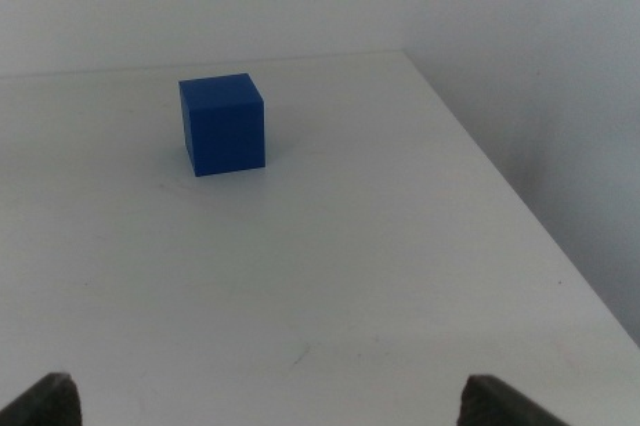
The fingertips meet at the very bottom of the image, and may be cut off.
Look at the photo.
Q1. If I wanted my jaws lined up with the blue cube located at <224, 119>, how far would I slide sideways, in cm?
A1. Left: 1.7 centimetres.

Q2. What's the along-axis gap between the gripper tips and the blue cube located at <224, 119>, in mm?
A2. 327 millimetres.

